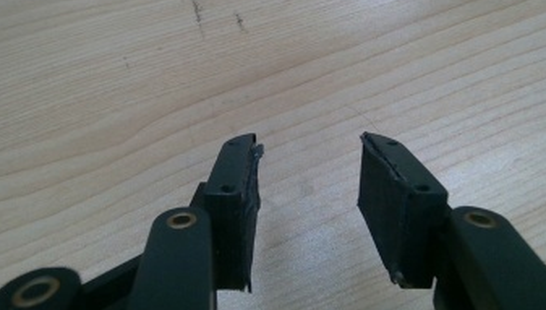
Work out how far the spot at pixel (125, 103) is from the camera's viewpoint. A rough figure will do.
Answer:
0.17 metres
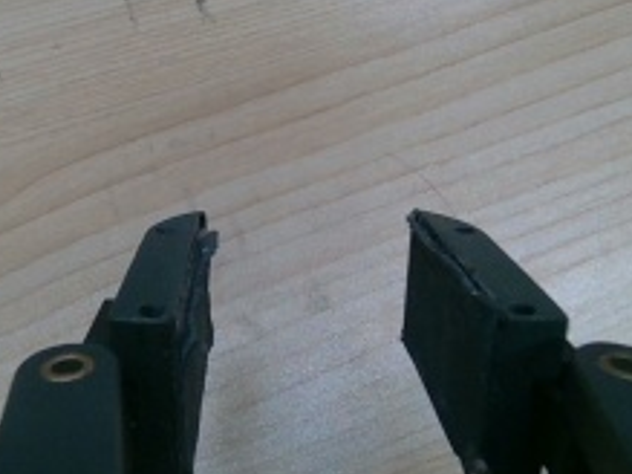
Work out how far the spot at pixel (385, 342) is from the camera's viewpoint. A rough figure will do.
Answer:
0.14 metres
